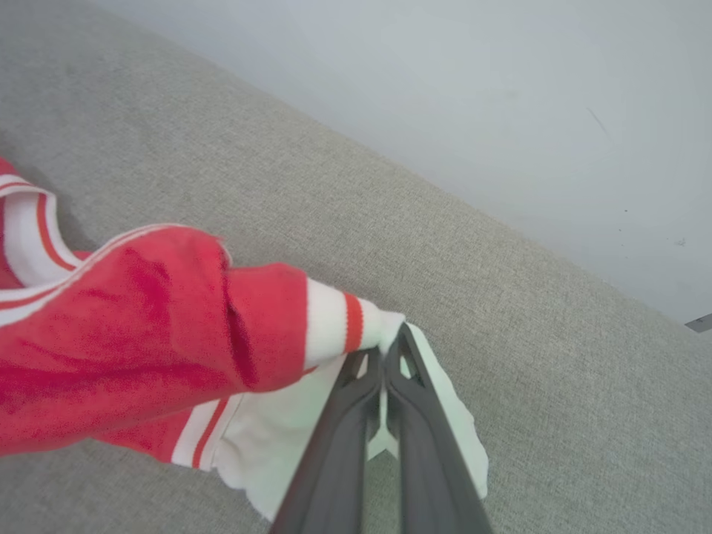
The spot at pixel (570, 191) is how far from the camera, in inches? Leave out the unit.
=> 14
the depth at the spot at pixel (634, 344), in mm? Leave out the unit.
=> 229
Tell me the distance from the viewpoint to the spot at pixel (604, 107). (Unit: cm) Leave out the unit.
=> 29
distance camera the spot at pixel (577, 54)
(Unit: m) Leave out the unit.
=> 0.27
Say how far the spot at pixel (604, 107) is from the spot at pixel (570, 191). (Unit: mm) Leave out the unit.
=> 92
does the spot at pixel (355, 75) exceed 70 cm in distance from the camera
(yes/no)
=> No
